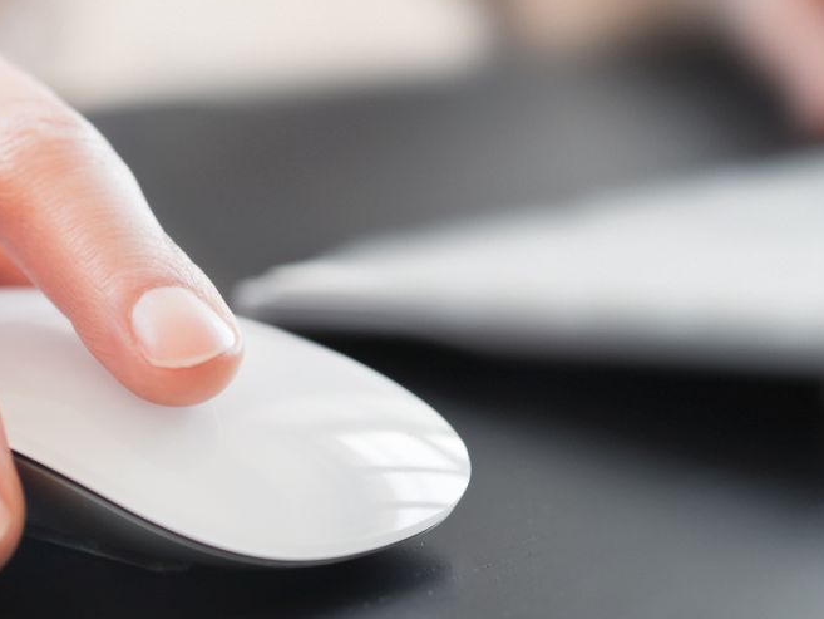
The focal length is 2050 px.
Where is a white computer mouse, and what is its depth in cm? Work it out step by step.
Location: (216, 451)
Endpoints: (0, 403), (462, 495)
Span in the image = √((462 − 0)² + (495 − 403)²) = 471 px
Actual span ≈ 5.5 cm
Depth = focal length × actual span ÷ span in the image = 2050 × 5.5 ÷ 471 = 23.9 cm
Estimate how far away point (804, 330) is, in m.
0.279
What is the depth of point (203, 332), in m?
0.240
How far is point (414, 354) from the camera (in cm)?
32.8
